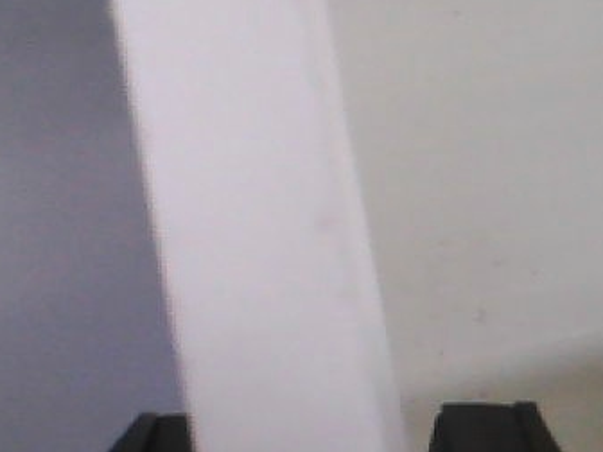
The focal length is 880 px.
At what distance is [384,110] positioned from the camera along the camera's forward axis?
290mm

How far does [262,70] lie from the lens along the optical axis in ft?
0.28

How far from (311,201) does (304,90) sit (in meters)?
0.01

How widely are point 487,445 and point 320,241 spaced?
0.03 metres

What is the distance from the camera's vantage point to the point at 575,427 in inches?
11.17

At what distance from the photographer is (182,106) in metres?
0.08

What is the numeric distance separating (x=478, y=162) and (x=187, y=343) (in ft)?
0.73

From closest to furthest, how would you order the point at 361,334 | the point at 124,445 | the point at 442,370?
the point at 361,334 < the point at 124,445 < the point at 442,370

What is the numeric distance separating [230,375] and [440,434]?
0.03 m

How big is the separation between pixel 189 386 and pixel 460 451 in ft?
0.11

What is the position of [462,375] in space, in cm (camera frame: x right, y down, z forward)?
(5.1, 4.8, 28.1)

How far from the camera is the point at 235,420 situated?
0.265 ft

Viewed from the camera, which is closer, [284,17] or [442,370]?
[284,17]

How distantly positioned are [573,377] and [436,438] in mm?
199

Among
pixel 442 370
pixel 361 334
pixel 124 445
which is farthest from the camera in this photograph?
pixel 442 370

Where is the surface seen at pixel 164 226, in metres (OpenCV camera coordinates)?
(-0.013, 0.000, 0.083)

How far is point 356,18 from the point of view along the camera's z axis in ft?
0.95

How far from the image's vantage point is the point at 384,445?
80mm

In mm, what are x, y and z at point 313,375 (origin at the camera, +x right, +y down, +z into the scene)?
(1, 14, 81)

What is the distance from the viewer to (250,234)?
82 millimetres

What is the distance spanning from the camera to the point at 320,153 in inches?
3.29

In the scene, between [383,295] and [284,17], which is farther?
[383,295]
